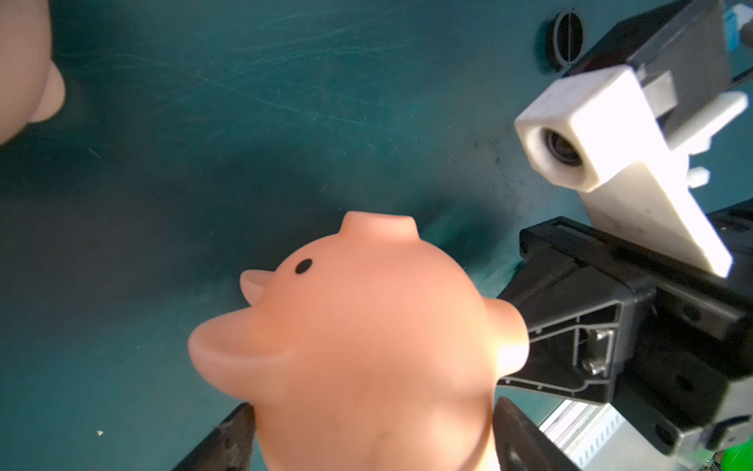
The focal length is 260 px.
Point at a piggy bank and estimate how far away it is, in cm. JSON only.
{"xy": [367, 352], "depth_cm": 7.7}
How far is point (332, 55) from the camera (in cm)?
13.5
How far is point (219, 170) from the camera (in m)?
0.126
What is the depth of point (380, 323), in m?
0.079
